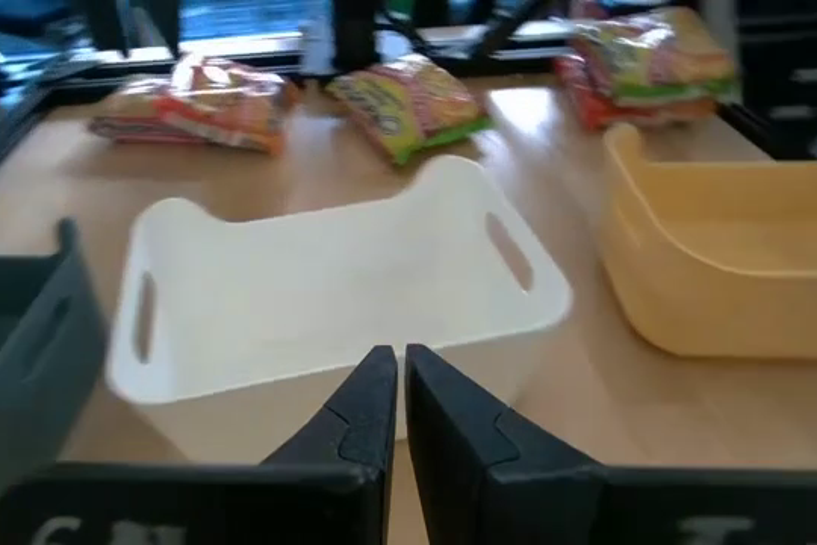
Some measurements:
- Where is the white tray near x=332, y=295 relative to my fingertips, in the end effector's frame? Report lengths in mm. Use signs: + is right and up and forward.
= [-23, -65, 200]
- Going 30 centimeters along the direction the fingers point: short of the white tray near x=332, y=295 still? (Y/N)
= N
